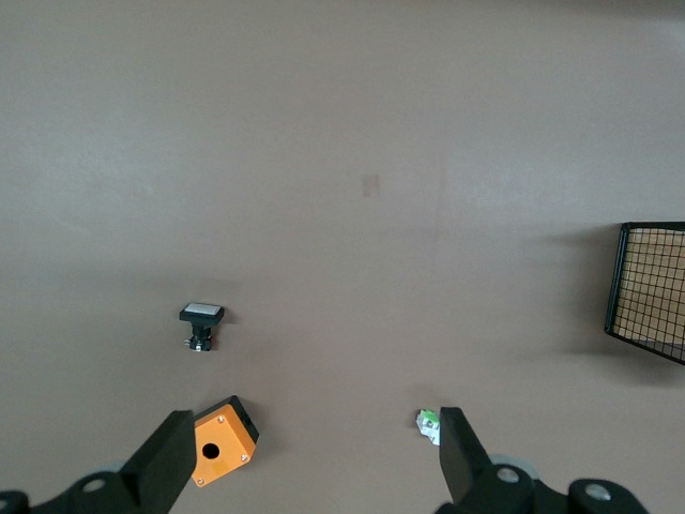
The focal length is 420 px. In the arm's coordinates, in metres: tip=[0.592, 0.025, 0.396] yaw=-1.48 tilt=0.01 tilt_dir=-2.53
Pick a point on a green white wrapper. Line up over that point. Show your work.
Green white wrapper: at (429, 423)
Where the gripper would land: (337, 278)
Gap right in the image: about 0.121 m
Gap up in the image: about -0.193 m
Image right, in the arm's axes = (cos(yaw), sin(yaw)) = (cos(-1.48), sin(-1.48)) = (0.091, -0.996)
Image up, in the arm's axes = (-sin(yaw), cos(yaw)) = (0.996, 0.091)
Move = gap right * image right + gap up * image up = 0.121 * (0.091, -0.996) + (-0.193) * (0.996, 0.091) = (-0.181, -0.138) m
New position = tip + move = (0.592, 0.025) + (-0.181, -0.138) = (0.411, -0.113) m
Distance to move = sqrt((-0.181)^2 + (-0.138)^2) = 0.228 m
Lined up before moving (within 0.02 m)? 0.228 >= 0.02, so no
